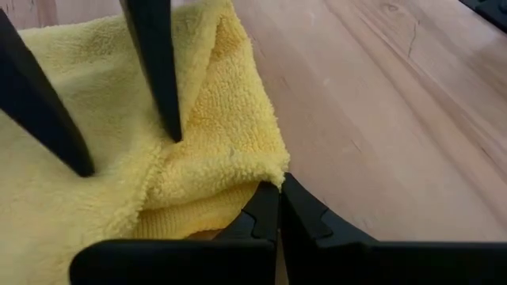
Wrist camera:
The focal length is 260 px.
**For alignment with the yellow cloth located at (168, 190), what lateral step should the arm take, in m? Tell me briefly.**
Taken left-right from the claw, the yellow cloth located at (168, 190) is located 0.044 m left.

